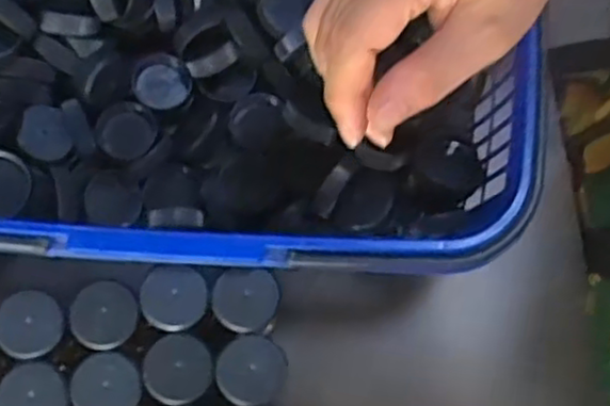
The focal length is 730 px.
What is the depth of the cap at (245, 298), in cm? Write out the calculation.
Edge pixels: (211, 300), (279, 300)
True size ≈ 3.3 cm
Size in the image = 279 - 211 = 68 px
Depth = focal length · true size / size in the image = 730 · 3.3 / 68 = 35.4 cm
